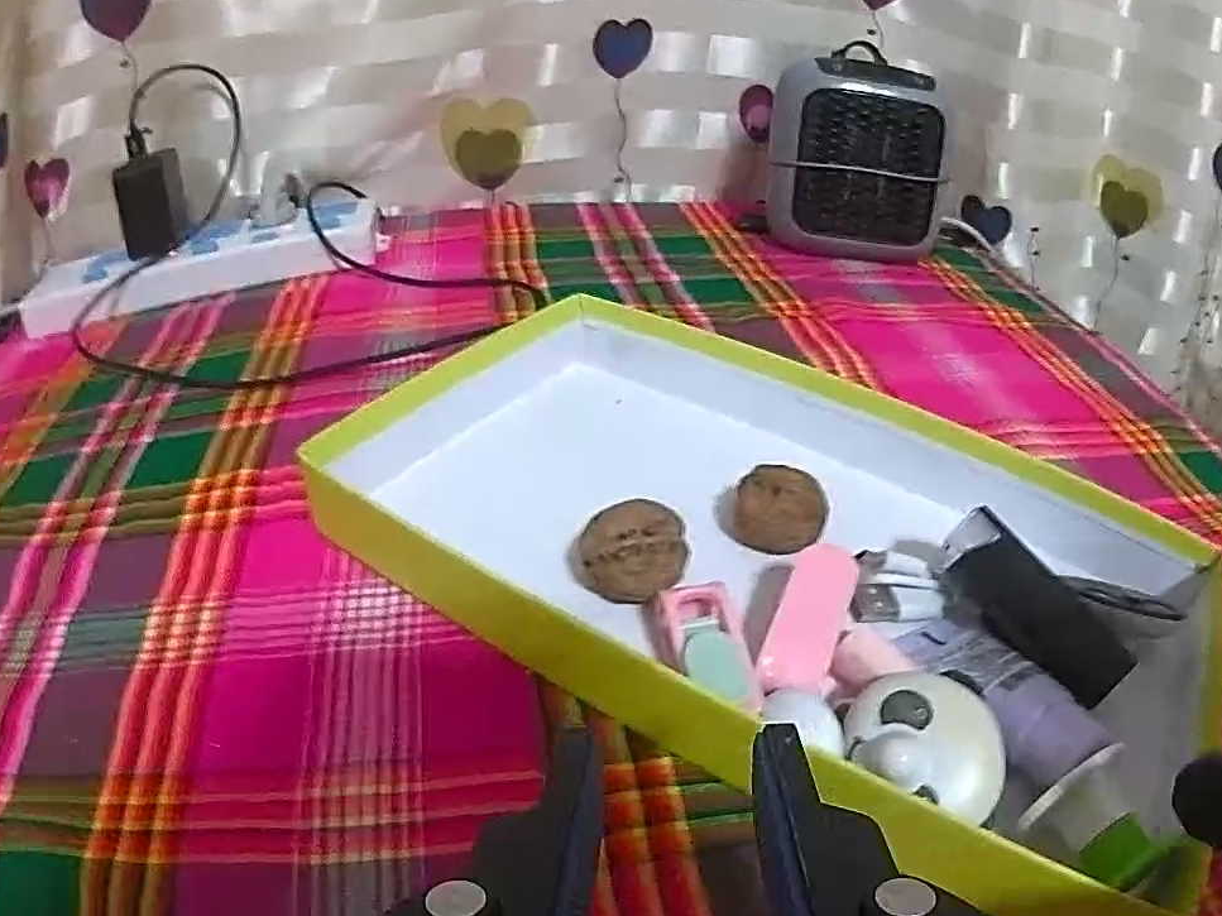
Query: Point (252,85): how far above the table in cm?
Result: 11.8
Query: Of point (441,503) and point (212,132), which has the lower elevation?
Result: point (441,503)
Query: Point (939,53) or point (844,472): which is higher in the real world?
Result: point (939,53)
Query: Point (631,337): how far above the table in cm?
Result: 2.3
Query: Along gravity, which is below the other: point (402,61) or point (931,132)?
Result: point (931,132)
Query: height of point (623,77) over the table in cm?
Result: 10.0
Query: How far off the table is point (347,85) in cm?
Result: 10.6
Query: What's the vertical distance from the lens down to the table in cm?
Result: 17.0
